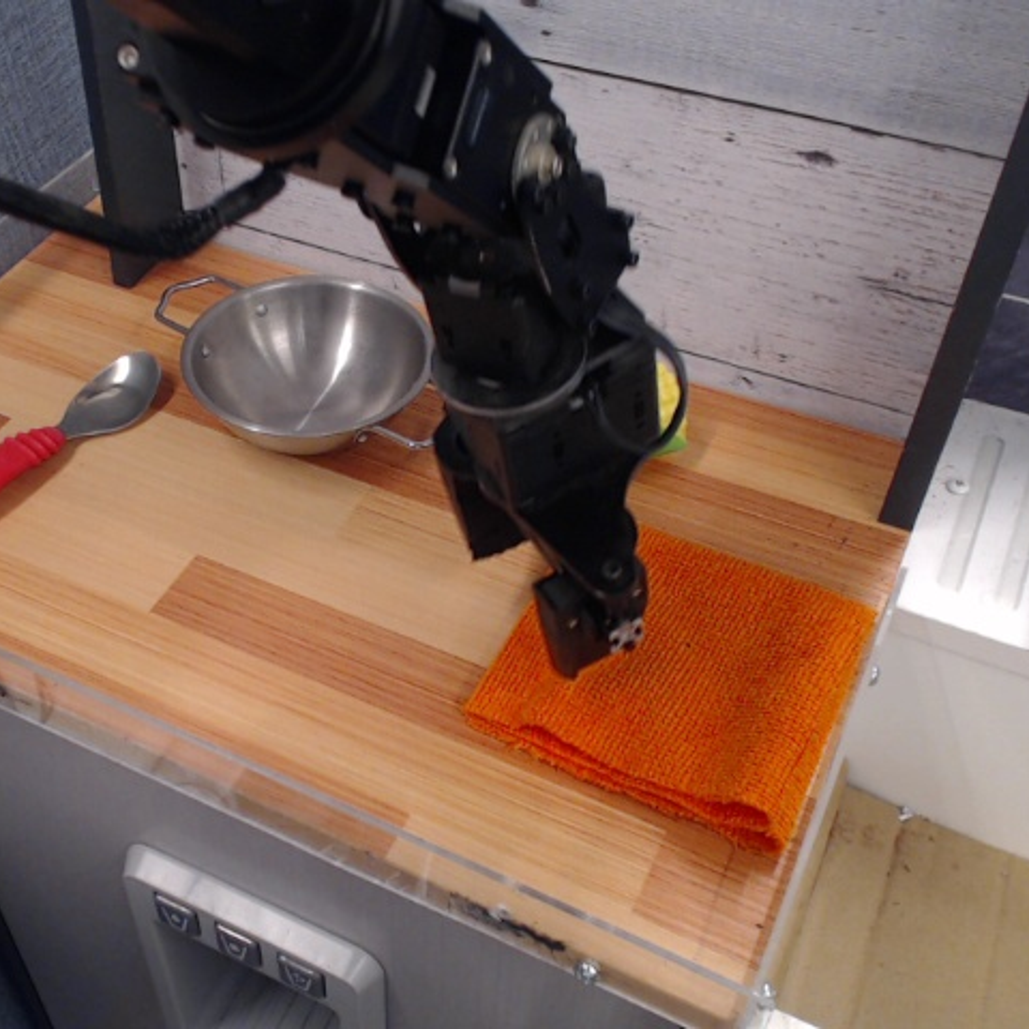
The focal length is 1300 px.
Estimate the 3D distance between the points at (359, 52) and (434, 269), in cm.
10.4
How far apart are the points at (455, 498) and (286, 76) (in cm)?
22.2
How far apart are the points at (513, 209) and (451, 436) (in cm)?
13.0
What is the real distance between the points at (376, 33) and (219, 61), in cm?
2.6
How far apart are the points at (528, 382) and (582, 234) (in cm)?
3.9
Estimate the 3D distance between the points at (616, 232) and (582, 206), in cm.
2.7
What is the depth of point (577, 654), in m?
0.371
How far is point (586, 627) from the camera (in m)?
0.361
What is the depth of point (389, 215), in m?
0.302
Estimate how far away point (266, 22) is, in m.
0.195
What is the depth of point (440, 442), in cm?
40.0
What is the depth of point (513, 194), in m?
0.272
